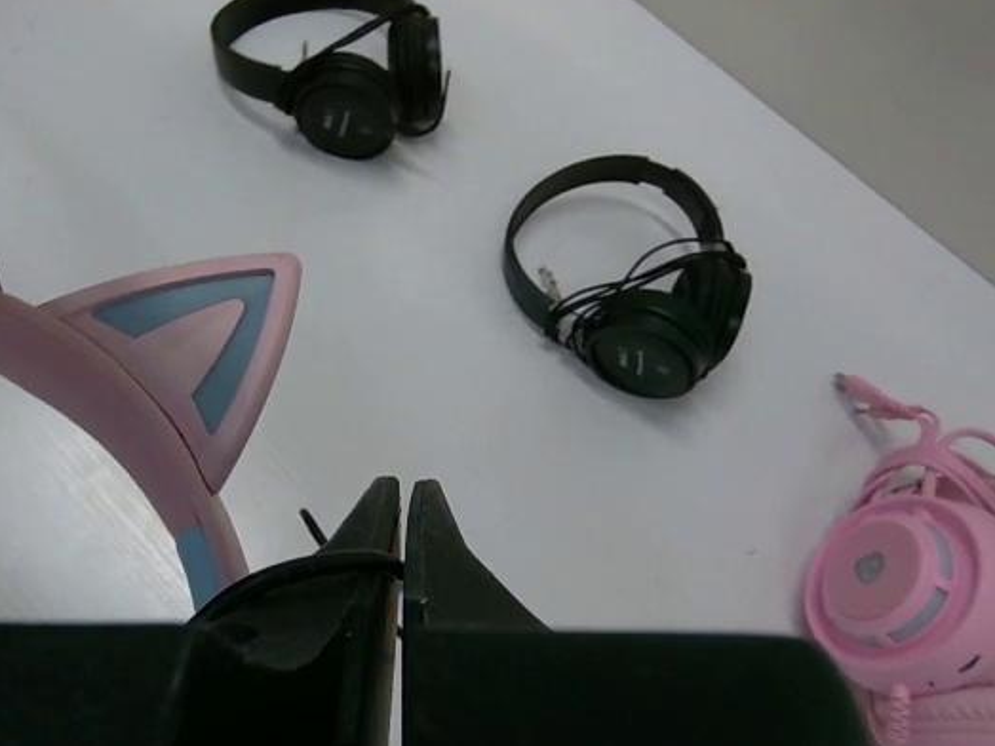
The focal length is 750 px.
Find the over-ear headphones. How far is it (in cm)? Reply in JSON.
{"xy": [916, 600], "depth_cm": 34.0}
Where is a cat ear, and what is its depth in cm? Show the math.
Pixel: (196, 333)
Opposite edges: (143, 385), (285, 253)
Span in pixels = sqrt((285 - 143)^2 + (385 - 253)^2) = 194 px
Physical span: about 3.9 cm
Depth = focal length * physical span / span in pixels = 750 * 3.9 / 194 = 15.1 cm
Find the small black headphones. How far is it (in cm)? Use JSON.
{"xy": [649, 339], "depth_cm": 41.5}
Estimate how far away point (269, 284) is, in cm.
15.2
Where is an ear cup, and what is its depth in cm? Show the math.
Pixel: (345, 105)
Opposite edges: (295, 96), (398, 114)
Span in pixels = sqrt((398 - 295)^2 + (114 - 96)^2) = 105 px
Physical span: about 6.5 cm
Depth = focal length * physical span / span in pixels = 750 * 6.5 / 105 = 46.4 cm
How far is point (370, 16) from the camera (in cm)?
57.2
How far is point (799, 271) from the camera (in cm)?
54.9
